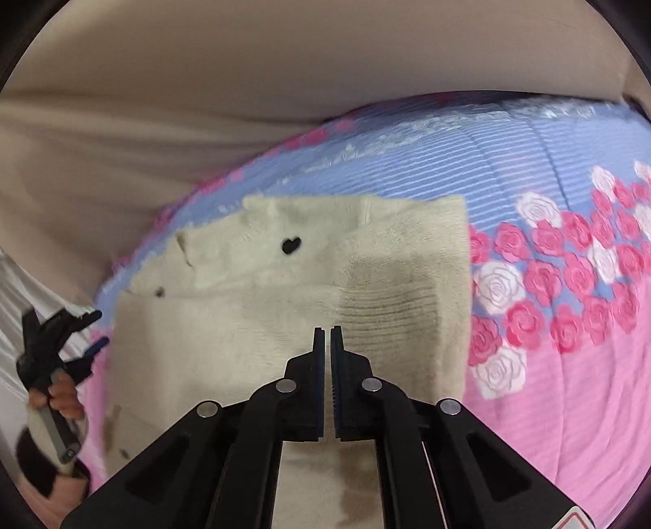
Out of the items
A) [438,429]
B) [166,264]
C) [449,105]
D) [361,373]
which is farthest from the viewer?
[166,264]

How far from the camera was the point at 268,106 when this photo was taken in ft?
0.911

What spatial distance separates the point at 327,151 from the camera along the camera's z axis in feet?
0.829

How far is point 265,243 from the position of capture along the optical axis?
0.695 feet

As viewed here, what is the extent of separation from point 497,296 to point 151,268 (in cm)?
38.9

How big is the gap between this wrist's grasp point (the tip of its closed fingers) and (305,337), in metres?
0.028

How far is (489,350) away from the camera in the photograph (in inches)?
4.49

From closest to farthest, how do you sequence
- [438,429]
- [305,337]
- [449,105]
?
[438,429], [305,337], [449,105]

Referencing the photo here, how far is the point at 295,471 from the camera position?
11.4 cm

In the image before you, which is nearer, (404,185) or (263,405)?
(263,405)

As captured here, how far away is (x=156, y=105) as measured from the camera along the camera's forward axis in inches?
9.19

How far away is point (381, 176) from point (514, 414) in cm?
19.8

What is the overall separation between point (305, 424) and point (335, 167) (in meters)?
0.219

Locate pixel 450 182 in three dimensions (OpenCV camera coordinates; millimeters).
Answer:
(95, -68, 171)

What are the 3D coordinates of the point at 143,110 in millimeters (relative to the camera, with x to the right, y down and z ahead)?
(-267, -230, 234)

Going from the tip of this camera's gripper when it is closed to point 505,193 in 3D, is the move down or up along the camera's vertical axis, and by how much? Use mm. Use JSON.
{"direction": "up", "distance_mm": 93}

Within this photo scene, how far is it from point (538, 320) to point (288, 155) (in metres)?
0.305

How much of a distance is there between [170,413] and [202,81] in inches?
14.40

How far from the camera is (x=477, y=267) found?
140mm

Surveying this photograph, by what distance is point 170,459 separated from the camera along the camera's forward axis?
0.145 feet

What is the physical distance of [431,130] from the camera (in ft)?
0.649

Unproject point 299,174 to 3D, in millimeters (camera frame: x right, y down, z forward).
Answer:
(-30, -101, 255)

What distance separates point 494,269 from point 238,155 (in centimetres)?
37.2

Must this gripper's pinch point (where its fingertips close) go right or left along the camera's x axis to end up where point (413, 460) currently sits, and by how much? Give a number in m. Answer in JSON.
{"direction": "right", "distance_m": 0.020}

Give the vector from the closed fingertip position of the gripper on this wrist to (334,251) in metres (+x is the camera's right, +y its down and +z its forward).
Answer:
(0.003, -0.049, 0.042)

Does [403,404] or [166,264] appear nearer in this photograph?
[403,404]

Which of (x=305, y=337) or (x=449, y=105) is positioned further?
(x=449, y=105)
